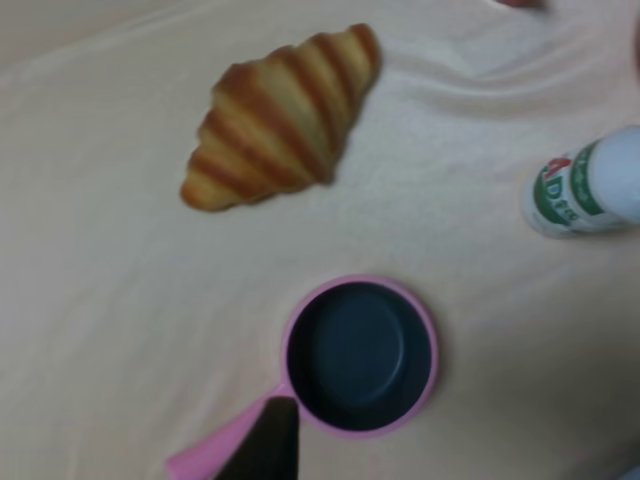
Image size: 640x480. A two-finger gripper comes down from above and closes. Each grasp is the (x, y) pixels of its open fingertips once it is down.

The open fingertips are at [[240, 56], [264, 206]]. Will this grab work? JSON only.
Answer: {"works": true}

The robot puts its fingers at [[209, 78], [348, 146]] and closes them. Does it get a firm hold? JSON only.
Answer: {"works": true}

